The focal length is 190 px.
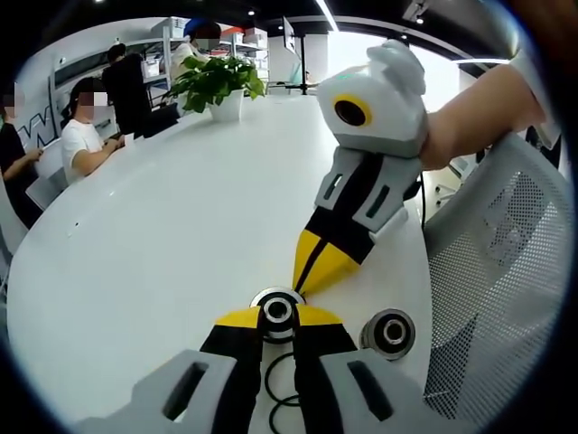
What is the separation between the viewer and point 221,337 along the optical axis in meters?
0.076

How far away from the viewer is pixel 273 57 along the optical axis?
3.170m

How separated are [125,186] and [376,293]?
513 mm

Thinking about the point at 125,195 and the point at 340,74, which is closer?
the point at 340,74

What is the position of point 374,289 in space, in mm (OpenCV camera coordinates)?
(78, 61, 151)

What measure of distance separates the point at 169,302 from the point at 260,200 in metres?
0.169

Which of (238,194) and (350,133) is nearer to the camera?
(350,133)

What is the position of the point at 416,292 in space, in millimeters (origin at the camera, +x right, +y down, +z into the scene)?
(124, 68, 143)

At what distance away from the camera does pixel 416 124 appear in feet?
0.297

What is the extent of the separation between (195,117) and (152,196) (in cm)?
85.4

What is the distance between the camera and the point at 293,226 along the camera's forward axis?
0.215m

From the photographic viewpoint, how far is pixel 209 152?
1.346 feet

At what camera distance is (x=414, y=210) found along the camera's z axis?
0.765ft

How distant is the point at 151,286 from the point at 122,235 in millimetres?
128

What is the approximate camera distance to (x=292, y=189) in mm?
272

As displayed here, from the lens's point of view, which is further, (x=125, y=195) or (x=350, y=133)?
(x=125, y=195)

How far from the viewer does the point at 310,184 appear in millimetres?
280

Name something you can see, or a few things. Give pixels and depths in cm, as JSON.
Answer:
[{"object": "metal wheel", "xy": [277, 307], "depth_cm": 12.6}]
